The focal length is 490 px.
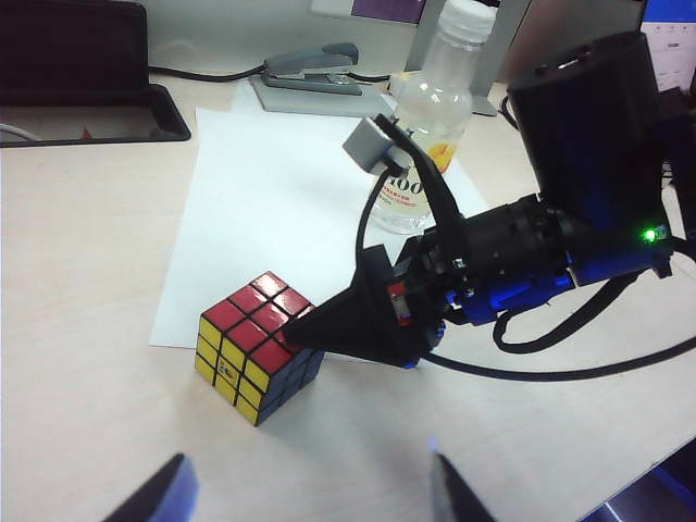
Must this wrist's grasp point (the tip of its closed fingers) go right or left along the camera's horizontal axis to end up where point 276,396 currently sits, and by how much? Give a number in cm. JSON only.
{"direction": "left", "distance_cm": 4.0}

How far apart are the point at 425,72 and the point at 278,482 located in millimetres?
325

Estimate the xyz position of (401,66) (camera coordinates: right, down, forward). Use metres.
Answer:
(0.067, -0.296, 0.749)

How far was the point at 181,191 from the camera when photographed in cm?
44.6

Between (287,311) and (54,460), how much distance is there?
0.146m

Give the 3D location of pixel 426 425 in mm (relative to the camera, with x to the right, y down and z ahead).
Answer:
(48, 112, 339)

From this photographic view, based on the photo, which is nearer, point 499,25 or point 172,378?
point 172,378

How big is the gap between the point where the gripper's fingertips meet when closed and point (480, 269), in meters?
0.183

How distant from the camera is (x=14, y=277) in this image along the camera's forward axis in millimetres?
337

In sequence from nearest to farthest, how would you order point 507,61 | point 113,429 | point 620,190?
1. point 620,190
2. point 113,429
3. point 507,61

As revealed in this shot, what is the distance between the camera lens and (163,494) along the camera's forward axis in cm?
8.2

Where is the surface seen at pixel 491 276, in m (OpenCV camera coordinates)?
(0.070, 0.008, 0.259)

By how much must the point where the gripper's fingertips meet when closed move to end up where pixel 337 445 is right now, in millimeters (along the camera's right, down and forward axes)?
(-3, 78, 217)

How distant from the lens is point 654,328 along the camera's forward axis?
0.485m

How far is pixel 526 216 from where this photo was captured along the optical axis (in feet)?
0.849

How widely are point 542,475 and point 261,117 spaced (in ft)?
1.513

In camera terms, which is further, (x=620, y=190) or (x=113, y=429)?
(x=113, y=429)

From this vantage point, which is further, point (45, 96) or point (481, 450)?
point (45, 96)

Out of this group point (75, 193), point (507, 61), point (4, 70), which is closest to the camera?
point (75, 193)

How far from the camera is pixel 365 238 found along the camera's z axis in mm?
467

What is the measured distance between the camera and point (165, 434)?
288 mm

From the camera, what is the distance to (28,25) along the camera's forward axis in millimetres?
463

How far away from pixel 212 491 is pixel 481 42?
359 mm

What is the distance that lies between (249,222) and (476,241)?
24.1 centimetres

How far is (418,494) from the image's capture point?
0.303 m

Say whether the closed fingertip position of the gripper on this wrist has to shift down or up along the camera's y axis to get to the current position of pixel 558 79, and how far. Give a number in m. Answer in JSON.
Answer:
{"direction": "up", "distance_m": 0.120}

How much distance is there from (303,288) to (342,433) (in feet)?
0.412
